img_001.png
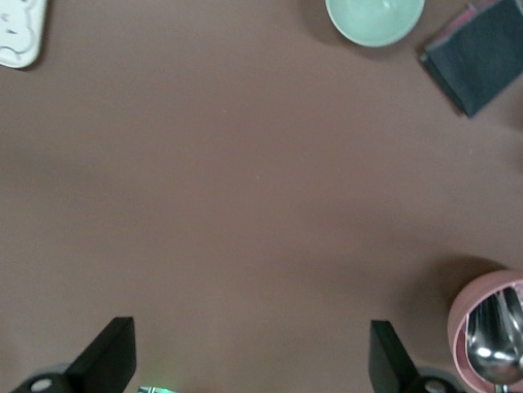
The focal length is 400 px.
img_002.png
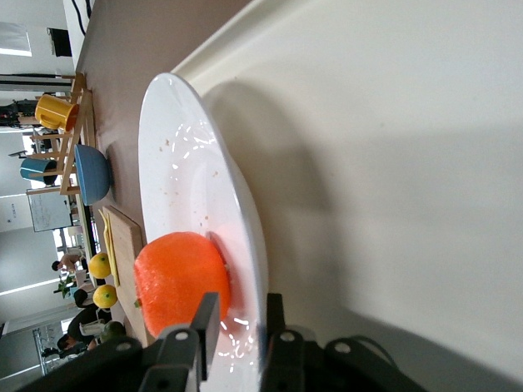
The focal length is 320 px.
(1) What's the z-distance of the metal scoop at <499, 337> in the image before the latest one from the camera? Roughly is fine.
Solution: ~0.56 metres.
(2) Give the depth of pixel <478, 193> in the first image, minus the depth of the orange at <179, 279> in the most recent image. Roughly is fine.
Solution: 0.38 metres.
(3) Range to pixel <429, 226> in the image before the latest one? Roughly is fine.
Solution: ~0.60 metres.
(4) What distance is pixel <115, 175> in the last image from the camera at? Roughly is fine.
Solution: ~0.64 metres.
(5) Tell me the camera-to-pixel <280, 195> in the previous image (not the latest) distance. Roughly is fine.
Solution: ~0.59 metres.
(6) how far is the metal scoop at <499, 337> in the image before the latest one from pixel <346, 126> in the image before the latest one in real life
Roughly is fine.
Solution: ~0.38 metres.
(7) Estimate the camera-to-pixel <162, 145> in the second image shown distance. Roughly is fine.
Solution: ~0.27 metres.
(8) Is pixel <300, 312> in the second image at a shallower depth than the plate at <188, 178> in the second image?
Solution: Yes.
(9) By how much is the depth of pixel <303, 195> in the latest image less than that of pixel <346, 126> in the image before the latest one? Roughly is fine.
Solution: 0.40 metres.
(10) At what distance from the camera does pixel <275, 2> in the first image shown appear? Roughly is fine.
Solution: ~0.52 metres.
